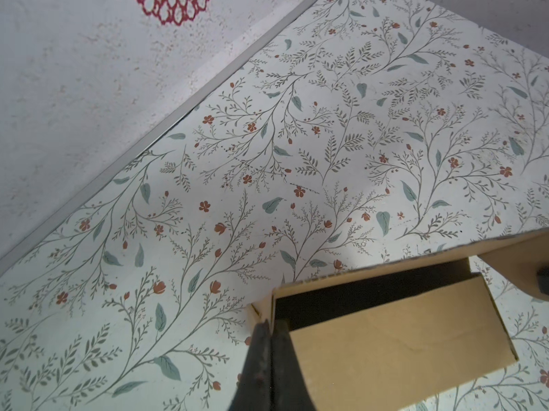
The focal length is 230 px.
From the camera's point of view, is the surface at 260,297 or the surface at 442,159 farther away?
The surface at 442,159

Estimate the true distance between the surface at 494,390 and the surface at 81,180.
24.0 in

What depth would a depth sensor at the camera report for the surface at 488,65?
16.5 in

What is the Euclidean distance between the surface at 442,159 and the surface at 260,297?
13.2 in

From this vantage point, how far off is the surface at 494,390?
10.4 in

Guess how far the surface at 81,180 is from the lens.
14.3 in

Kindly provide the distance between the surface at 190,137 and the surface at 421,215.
14.5 in

